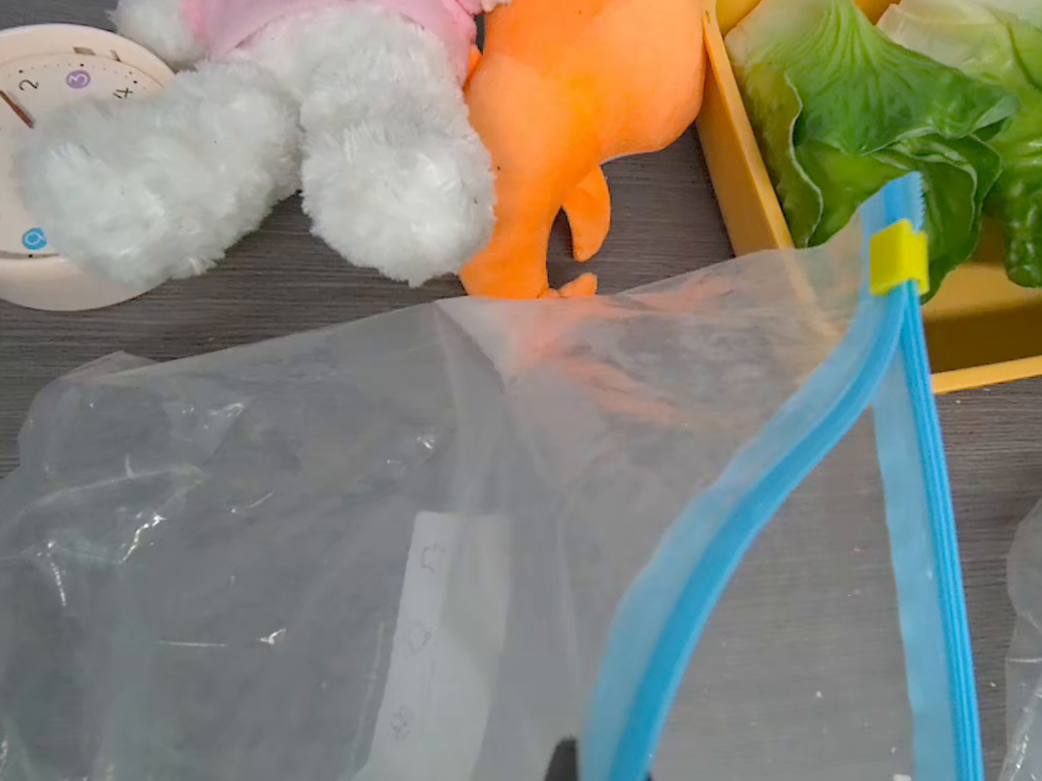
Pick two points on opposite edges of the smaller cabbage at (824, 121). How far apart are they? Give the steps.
Actual size ≈ 13.2 cm
Endpoints: (732, 65), (980, 216)
Apparent size = √((980 − 732)² + (216 − 65)²) = 290 px
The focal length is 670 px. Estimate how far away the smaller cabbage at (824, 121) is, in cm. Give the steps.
Depth = focal length × actual size / apparent size = 670 × 13.2 / 290 = 30.5 cm
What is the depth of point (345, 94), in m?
0.251
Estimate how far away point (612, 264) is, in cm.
36.6
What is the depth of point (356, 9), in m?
0.272
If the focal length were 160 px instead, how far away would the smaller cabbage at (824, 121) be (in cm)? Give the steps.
Depth = focal length × actual size / apparent size = 160 × 13.2 / 290 = 7.3 cm
